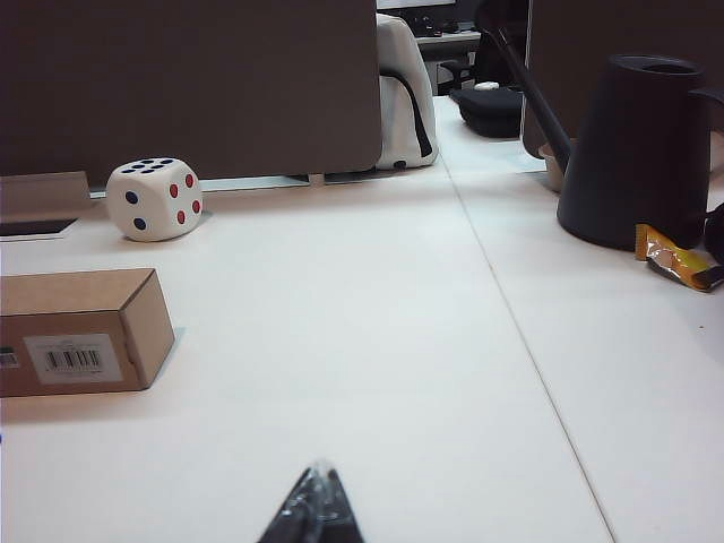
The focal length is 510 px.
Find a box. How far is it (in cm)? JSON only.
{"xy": [78, 330], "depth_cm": 34.6}
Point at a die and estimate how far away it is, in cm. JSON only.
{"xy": [155, 199], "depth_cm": 58.2}
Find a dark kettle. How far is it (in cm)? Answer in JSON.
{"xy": [651, 147], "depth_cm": 47.7}
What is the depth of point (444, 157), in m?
0.846
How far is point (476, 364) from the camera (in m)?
0.368
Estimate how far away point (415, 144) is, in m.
0.783
